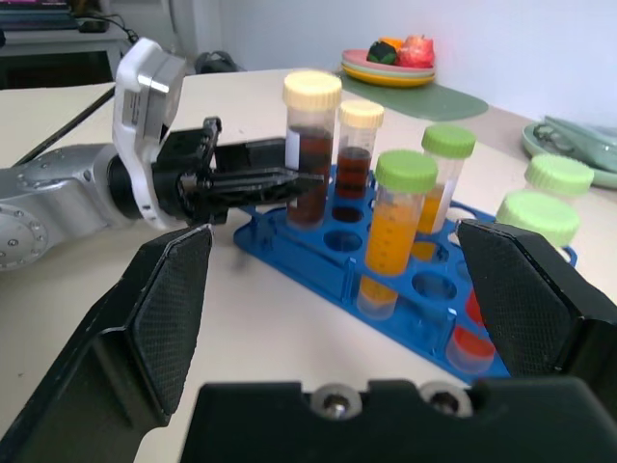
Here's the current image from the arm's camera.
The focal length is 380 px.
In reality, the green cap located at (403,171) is 3 cm wide.
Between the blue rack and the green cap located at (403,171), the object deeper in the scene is the blue rack.
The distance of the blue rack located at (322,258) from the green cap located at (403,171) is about 9 cm.
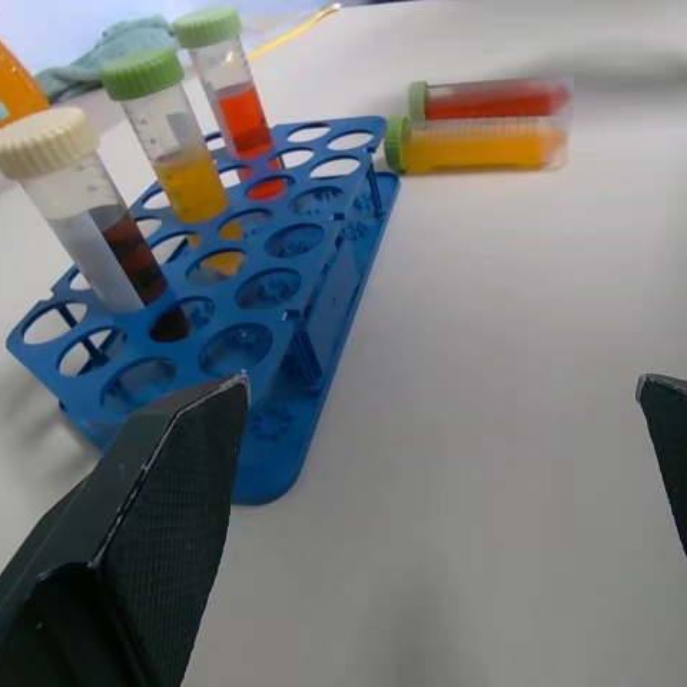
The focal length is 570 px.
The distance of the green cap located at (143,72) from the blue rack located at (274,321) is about 13 cm.
